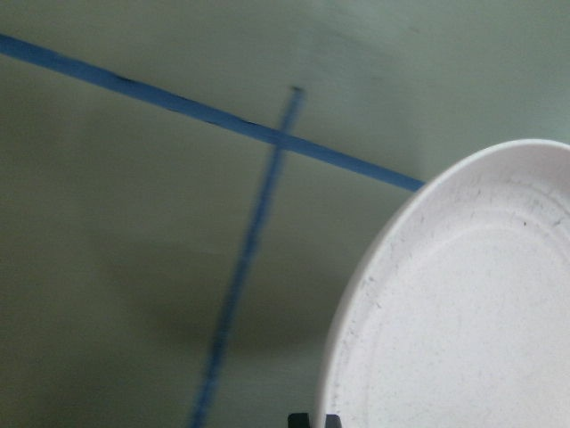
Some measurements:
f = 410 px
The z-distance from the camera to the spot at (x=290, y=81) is 273 mm.
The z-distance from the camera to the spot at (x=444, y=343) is 195 mm.
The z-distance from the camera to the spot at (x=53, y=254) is 228 mm.
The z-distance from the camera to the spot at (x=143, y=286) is 249 mm.
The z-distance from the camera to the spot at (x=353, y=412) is 172 mm.
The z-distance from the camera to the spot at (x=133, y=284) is 246 mm.
